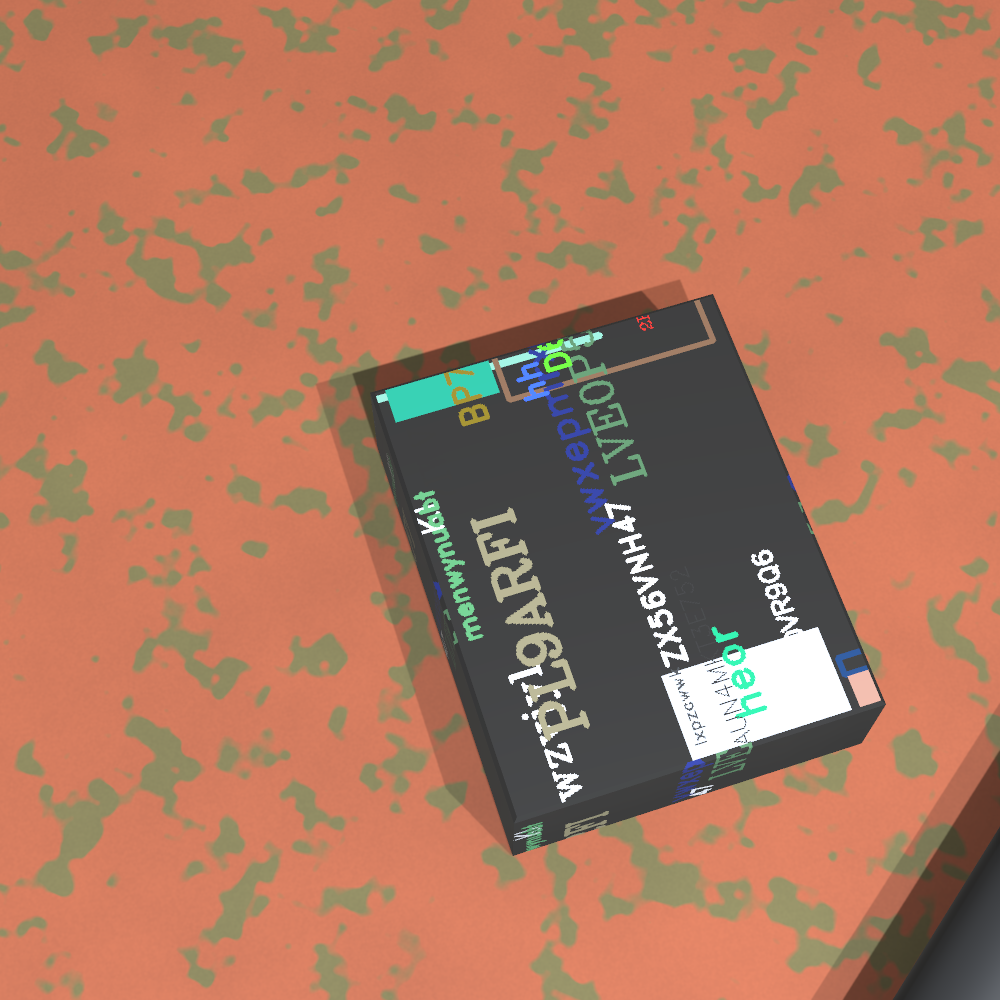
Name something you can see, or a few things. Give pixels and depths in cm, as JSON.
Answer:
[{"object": "box", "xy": [621, 573], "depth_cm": 36.4}]

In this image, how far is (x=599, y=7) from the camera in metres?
0.449

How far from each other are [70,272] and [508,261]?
9.6cm

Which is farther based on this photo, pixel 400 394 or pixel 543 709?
pixel 400 394

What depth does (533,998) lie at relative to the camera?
36.0 cm

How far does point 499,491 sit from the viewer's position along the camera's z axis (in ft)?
1.215

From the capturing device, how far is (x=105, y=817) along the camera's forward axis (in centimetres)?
37.3

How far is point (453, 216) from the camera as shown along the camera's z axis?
426 mm

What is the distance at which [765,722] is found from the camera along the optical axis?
1.156 ft

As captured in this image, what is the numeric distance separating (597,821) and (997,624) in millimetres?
92

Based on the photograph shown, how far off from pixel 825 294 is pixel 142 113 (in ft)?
0.520

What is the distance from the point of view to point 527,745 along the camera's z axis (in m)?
0.350

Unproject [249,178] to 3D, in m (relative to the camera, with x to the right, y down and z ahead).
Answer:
(-0.056, -0.072, 0.430)

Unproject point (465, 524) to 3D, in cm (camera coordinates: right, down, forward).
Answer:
(-0.7, 0.5, 36.8)

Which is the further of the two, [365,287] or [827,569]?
[365,287]

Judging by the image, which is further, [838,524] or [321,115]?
[321,115]

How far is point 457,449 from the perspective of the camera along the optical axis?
14.72 inches

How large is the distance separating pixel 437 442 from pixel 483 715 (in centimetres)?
5.6
